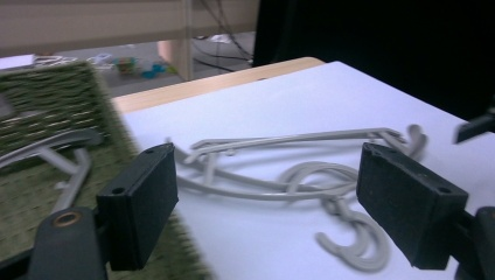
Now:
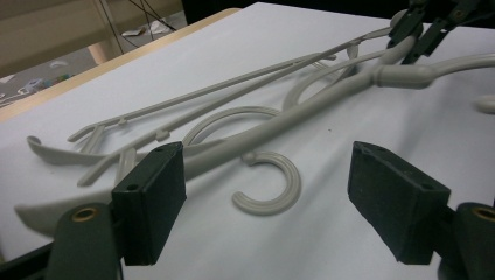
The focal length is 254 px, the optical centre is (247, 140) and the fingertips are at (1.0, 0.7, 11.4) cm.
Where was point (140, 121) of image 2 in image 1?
[244, 149]
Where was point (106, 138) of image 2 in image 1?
[218, 154]
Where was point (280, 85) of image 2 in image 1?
[358, 152]
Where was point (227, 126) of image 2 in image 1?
[314, 176]
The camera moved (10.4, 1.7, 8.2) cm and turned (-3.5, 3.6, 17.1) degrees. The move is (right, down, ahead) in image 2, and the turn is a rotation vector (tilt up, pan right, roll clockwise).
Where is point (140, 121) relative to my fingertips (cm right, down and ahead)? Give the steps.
Match in image 1: (244, 149)
Lens distortion: small
Corrected for the turn = (244, 149) rotated by (3.5, -3.6, -17.1) degrees = (229, 137)
Disparity in x = 229 - 140 = 89 px
Pixels from centre = 229 - 247 = -18 px
Depth = (focal length · move right - pixels from centre · move ahead) / disparity = (254 · 10.4 - (-18) · 8.2) / 89 = (2641.6 - (-147.6)) / 89 = 2789.2 / 89 = 31.3 cm
Right of the camera = (x - centre x) · depth / focal length = (140 - 247) · 31.3 / 254 = -13.2 cm
Down from the camera = (y - centre y) · depth / focal length = (121 - 140) · 31.3 / 254 = -2.3 cm
From the fingertips = (right, down, depth) - fingertips = (-13.2, -2.3, 31.3) - (1.0, 0.7, 11.4) = (-14.2, -3.0, 19.9) cm
Is that point where the fingertips would close? no
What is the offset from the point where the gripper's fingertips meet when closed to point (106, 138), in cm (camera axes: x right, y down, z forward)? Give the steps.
Match in image 1: (218, 154)
Lens distortion: small
Corrected for the turn = (218, 154) rotated by (3.5, -3.6, -17.1) degrees = (205, 149)
Disparity in x = 205 - 106 = 99 px
Pixels from centre = 205 - 247 = -42 px
Depth = (focal length · move right - pixels from centre · move ahead) / disparity = (254 · 10.4 - (-42) · 8.2) / 99 = (2641.6 - (-344.4)) / 99 = 2986 / 99 = 30.2 cm
Right of the camera = (x - centre x) · depth / focal length = (106 - 247) · 30.2 / 254 = -16.8 cm
Down from the camera = (y - centre y) · depth / focal length = (138 - 140) · 30.2 / 254 = -0.2 cm
From the fingertips = (right, down, depth) - fingertips = (-16.8, -0.2, 30.2) - (1.0, 0.7, 11.4) = (-17.8, -0.9, 18.8) cm
Is that point where the fingertips would close? no
